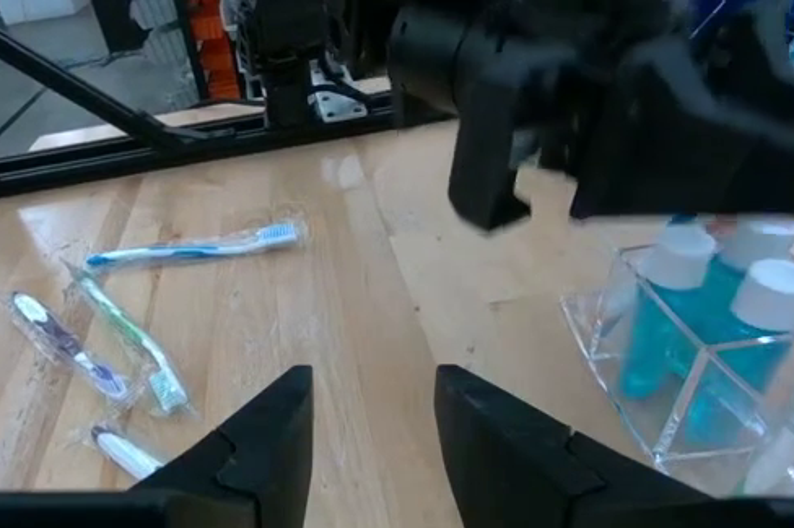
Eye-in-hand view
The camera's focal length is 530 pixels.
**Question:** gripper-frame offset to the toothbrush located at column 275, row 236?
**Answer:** left 1.9 in / down 2.0 in / forward 12.8 in

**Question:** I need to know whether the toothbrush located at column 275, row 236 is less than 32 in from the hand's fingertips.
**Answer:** yes

